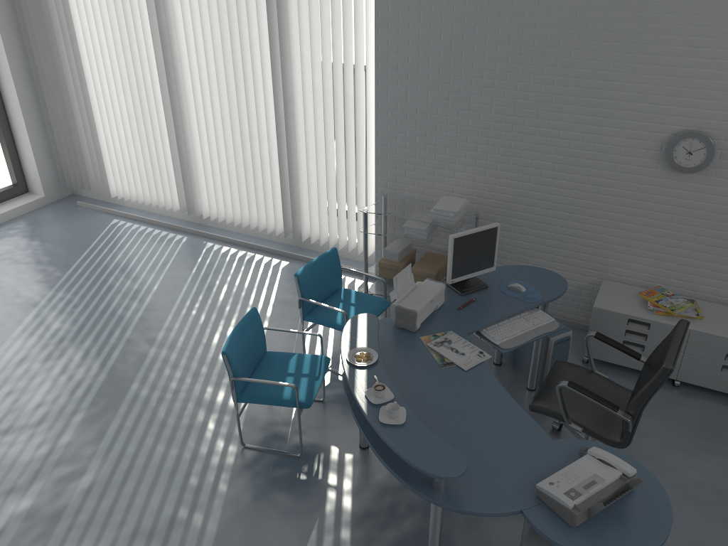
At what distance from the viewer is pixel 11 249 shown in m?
6.27

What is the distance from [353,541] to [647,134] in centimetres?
312

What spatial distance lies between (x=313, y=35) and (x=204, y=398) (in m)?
2.93

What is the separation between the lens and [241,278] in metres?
5.72

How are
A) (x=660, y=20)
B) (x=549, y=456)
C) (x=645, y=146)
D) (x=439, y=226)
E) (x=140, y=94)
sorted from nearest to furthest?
(x=549, y=456) < (x=660, y=20) < (x=645, y=146) < (x=439, y=226) < (x=140, y=94)

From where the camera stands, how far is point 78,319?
16.9 ft

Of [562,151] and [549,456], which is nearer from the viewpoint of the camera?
[549,456]

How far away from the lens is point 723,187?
4078 millimetres

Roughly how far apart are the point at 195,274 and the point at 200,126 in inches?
55.6

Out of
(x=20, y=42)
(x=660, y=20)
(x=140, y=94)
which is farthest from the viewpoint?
(x=20, y=42)

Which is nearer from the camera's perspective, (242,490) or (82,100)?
(242,490)

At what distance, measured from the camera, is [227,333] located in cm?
496

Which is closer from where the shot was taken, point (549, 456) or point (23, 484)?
point (549, 456)

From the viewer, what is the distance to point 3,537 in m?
3.32

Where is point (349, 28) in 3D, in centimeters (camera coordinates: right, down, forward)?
(-11, -191, 493)

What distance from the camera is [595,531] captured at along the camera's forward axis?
242 cm

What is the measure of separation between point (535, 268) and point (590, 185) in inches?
30.3

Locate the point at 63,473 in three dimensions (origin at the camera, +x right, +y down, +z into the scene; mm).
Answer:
(-1763, 1179, 3701)

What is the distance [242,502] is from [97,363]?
71.4 inches

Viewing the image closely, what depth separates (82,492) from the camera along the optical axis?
141 inches

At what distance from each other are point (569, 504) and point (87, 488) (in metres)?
2.67

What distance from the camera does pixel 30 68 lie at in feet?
22.2

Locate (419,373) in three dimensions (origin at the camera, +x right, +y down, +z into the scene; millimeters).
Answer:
(286, 523, 3276)
